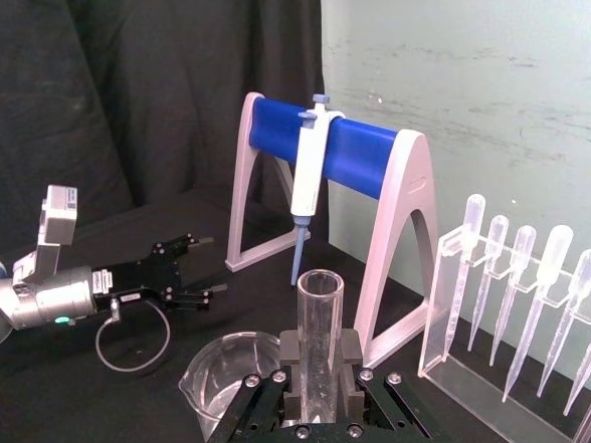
Out of the spot at pixel 272,200 and the spot at pixel 101,142, which is closer in? Reply in plain English.

The spot at pixel 101,142 is closest.

Along the viewing direction, how far away is the spot at pixel 493,42? Reply in plain English.

Somewhere near 66.1 centimeters.

what is distance of the spot at pixel 193,143 to the camera
Reply in plain English.

Depth: 90.4 centimeters.

Find the distance between the spot at pixel 251,256 and the camera. Reply in plain English.

The spot at pixel 251,256 sits about 67.9 centimeters away.

Between the spot at pixel 420,239 and the spot at pixel 218,22, which is nearer the lens? Reply in plain English.

Should be the spot at pixel 420,239.

Can you measure the spot at pixel 493,42 to the spot at pixel 218,22? Reply in plain English.

I get 52.3 centimeters.

